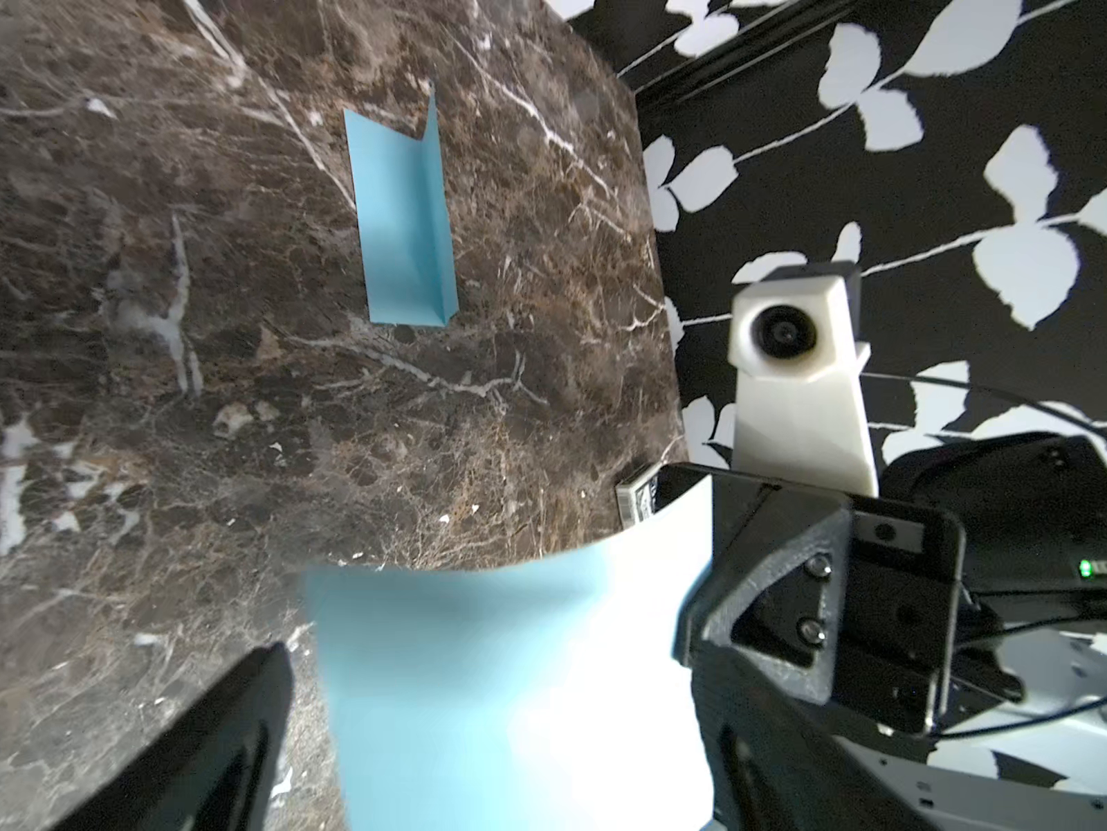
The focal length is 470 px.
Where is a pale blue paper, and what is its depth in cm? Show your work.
Position in the image: (397, 163)
Edges: (392, 129), (416, 324)
Apparent size = √((416 - 392)² + (324 - 129)²) = 196 px
Real size ≈ 11.9 cm
Depth = focal length · real size / apparent size = 470 · 11.9 / 196 = 28.5 cm
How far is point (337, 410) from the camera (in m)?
0.24
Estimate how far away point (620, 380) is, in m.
0.53
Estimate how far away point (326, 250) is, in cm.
25.0
